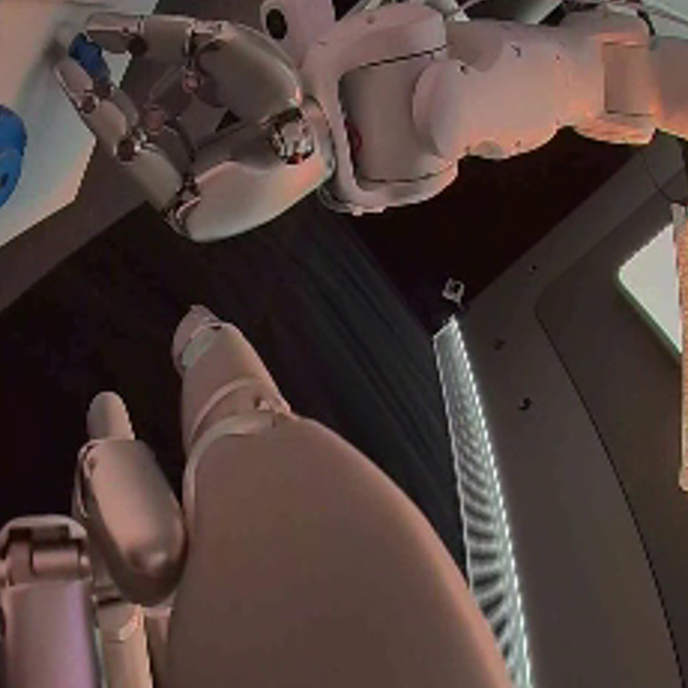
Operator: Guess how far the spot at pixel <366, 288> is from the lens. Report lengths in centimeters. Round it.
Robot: approx. 229 cm
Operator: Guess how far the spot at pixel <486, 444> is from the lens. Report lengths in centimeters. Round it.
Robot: approx. 233 cm
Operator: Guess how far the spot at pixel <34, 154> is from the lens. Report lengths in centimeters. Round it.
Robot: approx. 22 cm
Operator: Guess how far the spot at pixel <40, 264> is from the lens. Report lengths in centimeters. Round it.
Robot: approx. 35 cm
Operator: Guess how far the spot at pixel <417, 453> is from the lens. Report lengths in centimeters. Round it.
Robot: approx. 195 cm
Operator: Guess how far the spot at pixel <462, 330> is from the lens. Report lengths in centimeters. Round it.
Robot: approx. 305 cm
